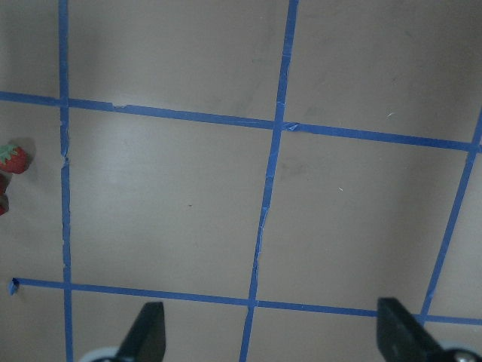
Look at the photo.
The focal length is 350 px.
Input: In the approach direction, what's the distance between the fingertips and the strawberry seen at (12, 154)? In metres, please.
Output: 0.227 metres forward.
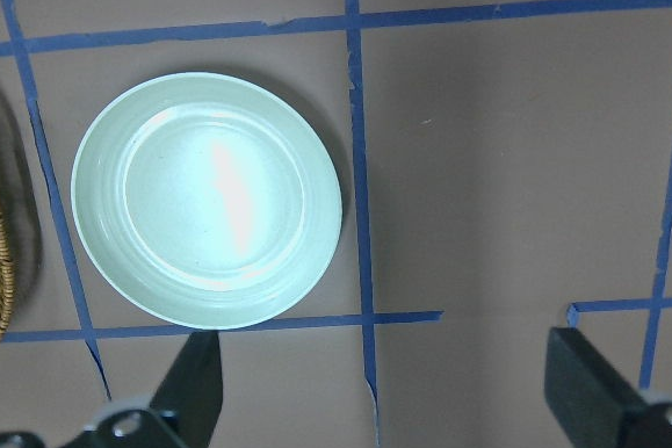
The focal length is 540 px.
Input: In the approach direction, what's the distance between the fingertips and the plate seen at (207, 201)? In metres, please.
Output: 0.256 metres forward.
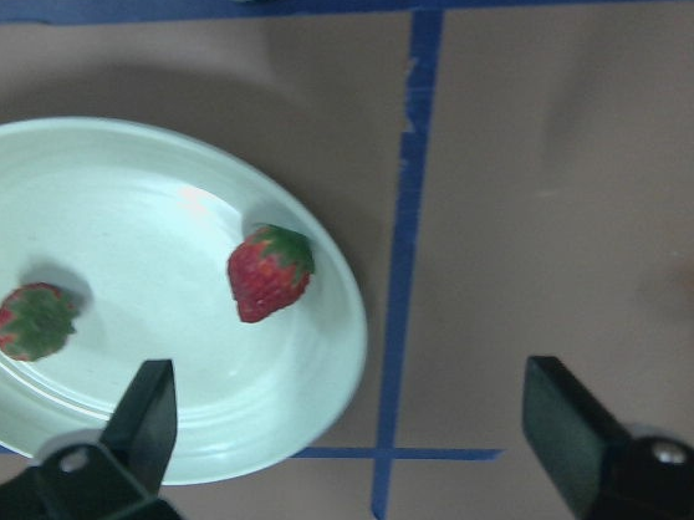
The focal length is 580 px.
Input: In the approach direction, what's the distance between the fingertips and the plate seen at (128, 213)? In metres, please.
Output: 0.066 metres forward.
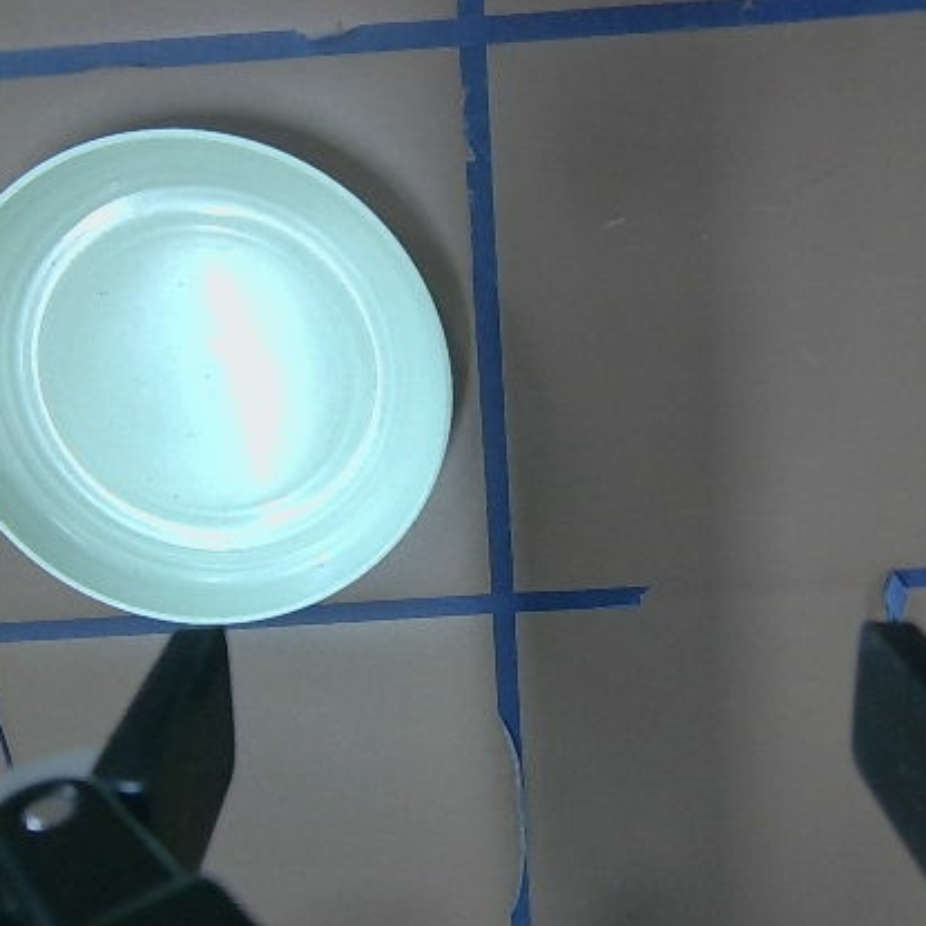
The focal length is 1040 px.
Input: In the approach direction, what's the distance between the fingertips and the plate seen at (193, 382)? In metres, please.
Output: 0.257 metres forward.
